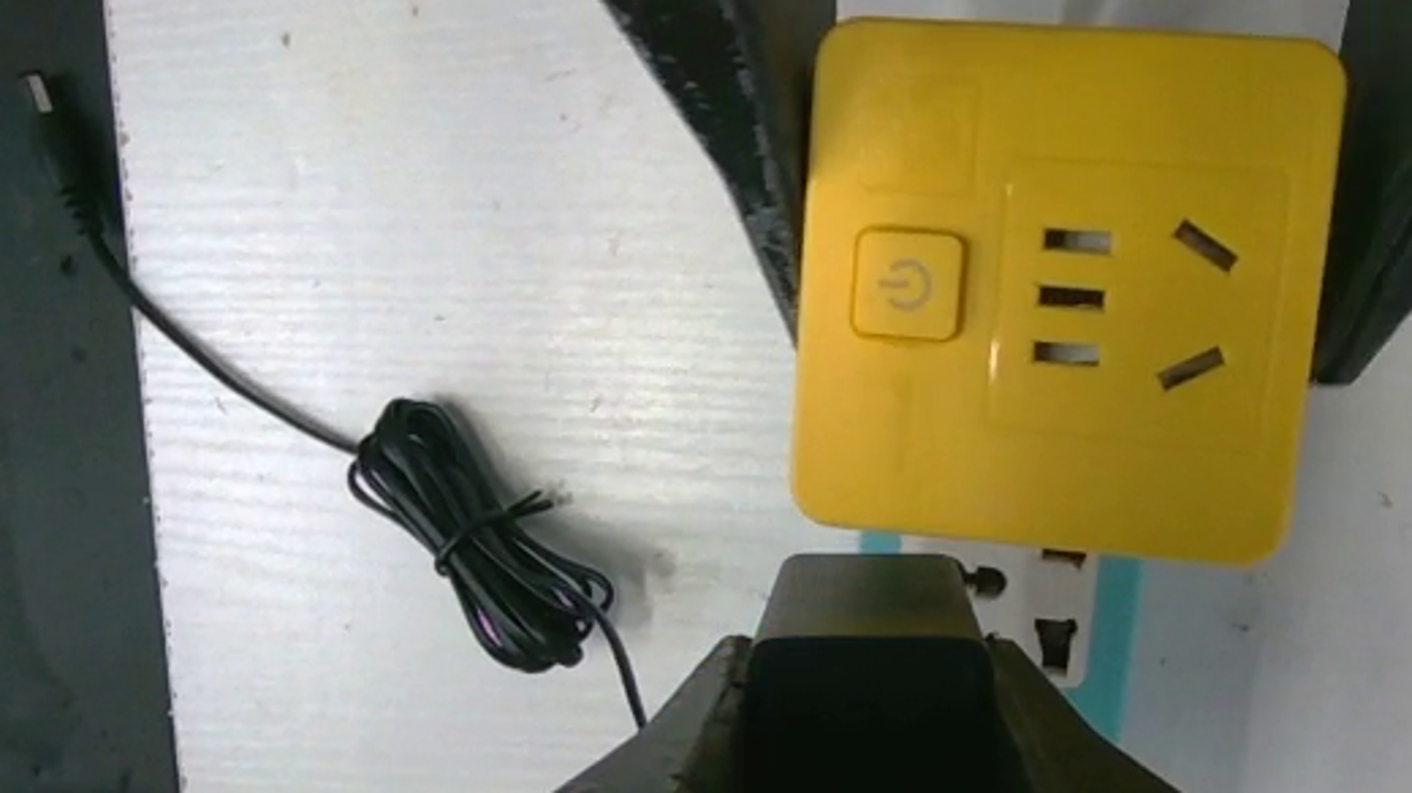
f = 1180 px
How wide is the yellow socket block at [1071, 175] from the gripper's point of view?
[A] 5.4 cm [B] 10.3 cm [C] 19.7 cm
A
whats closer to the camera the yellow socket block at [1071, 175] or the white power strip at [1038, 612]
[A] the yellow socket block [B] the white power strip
A
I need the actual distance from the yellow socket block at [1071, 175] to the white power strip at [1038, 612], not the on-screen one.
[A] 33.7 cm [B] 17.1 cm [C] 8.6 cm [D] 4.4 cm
C
